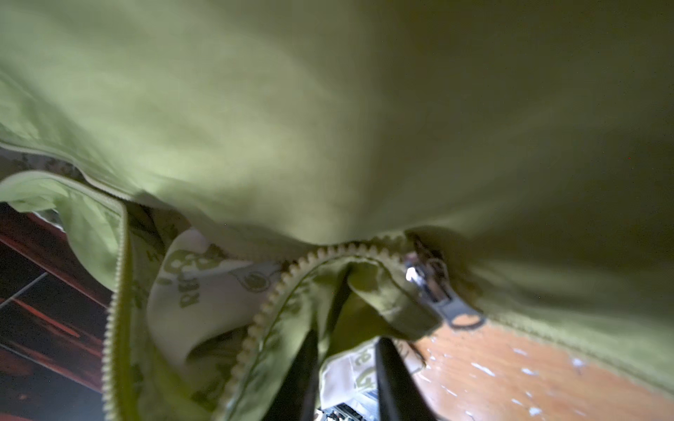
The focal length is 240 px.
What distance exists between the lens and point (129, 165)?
0.263 ft

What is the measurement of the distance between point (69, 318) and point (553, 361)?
0.75 metres

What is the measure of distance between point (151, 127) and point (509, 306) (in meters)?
0.11

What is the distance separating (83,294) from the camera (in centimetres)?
48.3

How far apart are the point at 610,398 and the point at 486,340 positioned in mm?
37

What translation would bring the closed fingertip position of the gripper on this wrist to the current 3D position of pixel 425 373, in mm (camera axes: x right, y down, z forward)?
(58, 58, 70)

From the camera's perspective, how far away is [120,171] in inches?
3.42

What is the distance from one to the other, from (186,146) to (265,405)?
0.08 m

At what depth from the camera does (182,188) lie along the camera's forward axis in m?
0.08

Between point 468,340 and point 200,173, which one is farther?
point 468,340

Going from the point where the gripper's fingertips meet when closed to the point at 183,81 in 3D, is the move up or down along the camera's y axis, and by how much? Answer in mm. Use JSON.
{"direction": "up", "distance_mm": 76}

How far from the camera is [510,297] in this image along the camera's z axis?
0.226ft

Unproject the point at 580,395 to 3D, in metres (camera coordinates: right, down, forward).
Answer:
(0.086, 0.064, 0.085)

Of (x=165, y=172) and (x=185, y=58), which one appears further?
(x=165, y=172)

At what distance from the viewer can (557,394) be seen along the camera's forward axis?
93 millimetres

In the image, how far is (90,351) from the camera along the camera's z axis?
0.48 meters

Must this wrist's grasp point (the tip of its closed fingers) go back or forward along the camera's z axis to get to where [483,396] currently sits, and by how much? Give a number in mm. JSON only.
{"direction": "forward", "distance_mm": 41}

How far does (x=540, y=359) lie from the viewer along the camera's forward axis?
8.3cm

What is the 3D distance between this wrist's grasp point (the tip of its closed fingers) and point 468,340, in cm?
5.5

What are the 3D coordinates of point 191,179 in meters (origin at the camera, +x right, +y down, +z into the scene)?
(-0.048, -0.009, 0.074)

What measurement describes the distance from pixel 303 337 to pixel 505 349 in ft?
0.26

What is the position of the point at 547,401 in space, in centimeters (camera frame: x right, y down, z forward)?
(8.8, 7.8, 10.1)

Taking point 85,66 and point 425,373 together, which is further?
point 425,373

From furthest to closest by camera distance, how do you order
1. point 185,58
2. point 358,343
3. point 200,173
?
point 358,343 → point 200,173 → point 185,58

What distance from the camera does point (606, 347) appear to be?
0.06 metres

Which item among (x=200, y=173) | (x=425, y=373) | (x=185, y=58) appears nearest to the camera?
(x=185, y=58)

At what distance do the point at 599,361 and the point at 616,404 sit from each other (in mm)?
27
